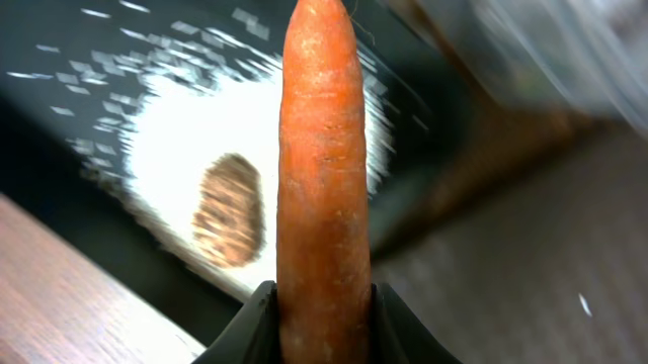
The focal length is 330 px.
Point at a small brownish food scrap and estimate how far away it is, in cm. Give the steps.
Position in the image: (228, 222)
Endpoints: (223, 158), (231, 266)
Span in pixels = sqrt((231 - 223)**2 + (266 - 158)**2) = 108 px
Actual span ~ 6.7 cm
Depth = focal length * actual span / span in pixels = 330 * 6.7 / 108 = 20.5 cm
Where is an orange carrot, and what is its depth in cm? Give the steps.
Position in the image: (322, 243)
Endpoints: (279, 182), (366, 182)
Span in pixels = 366 - 279 = 87 px
Actual span ~ 2.1 cm
Depth = focal length * actual span / span in pixels = 330 * 2.1 / 87 = 8.0 cm
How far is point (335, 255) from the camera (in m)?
0.077
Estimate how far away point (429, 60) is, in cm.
18.7
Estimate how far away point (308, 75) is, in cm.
8.0
